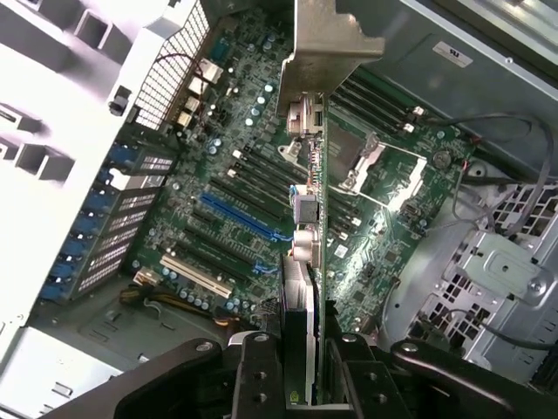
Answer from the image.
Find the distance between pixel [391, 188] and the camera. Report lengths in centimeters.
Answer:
I'd say 39.0 cm.
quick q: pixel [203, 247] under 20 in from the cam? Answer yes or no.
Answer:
Yes.
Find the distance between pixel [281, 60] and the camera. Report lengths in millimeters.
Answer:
It's about 371 mm away.
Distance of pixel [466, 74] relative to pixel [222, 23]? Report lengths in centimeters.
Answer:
It comes to 23.3 cm.
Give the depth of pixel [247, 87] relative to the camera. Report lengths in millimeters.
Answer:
Roughly 373 mm from the viewpoint.
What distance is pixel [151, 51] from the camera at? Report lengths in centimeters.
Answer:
I'd estimate 22.4 cm.
